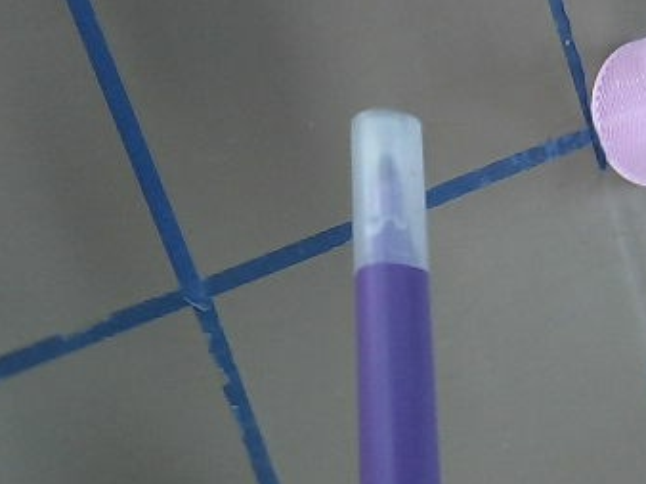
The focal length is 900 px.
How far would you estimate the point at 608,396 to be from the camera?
1.627 ft

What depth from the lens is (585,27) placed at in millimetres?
484

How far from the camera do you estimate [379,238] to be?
174mm

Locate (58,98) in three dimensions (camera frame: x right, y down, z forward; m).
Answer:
(-0.115, -0.062, 0.398)

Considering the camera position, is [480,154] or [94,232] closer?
[94,232]

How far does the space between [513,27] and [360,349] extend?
0.34 metres

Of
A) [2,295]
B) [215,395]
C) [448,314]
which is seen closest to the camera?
[2,295]

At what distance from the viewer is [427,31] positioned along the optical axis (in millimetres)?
455

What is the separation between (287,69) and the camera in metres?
0.43

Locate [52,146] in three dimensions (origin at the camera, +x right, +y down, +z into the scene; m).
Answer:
(-0.118, -0.041, 0.398)

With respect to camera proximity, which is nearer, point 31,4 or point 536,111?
point 31,4

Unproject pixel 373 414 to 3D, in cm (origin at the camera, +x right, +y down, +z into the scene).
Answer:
(0.9, 3.1, 16.0)

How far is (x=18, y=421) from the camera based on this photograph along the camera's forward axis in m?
0.40

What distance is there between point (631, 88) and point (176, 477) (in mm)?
296

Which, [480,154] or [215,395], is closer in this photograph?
[215,395]

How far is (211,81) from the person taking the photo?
420 millimetres

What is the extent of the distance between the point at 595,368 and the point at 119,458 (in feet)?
0.86

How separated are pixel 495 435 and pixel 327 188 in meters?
0.16

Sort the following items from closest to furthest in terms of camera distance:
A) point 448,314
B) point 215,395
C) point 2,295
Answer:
point 2,295 < point 215,395 < point 448,314

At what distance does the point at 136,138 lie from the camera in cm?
41.0

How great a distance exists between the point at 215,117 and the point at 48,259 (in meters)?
0.10

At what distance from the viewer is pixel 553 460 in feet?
1.60

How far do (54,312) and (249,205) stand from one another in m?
0.10
